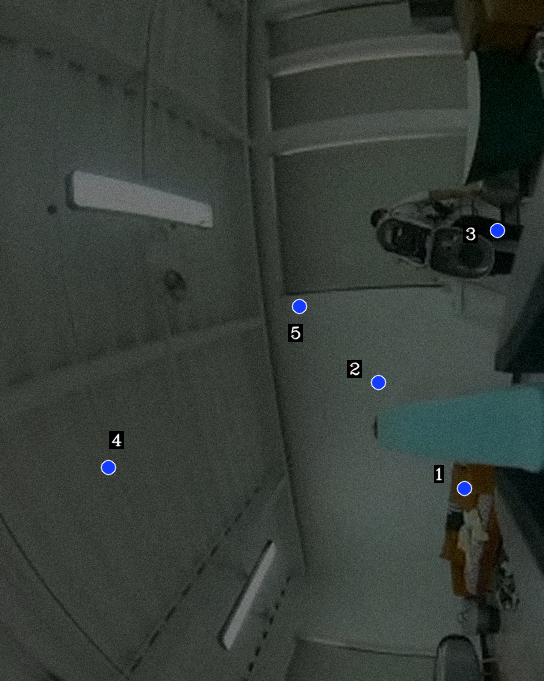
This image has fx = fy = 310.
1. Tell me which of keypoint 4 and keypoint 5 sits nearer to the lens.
keypoint 4
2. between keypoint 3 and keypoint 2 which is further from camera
keypoint 2
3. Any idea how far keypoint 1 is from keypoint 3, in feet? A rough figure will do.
8
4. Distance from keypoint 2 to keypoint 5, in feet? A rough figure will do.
4
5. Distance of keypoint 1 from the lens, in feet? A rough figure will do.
8
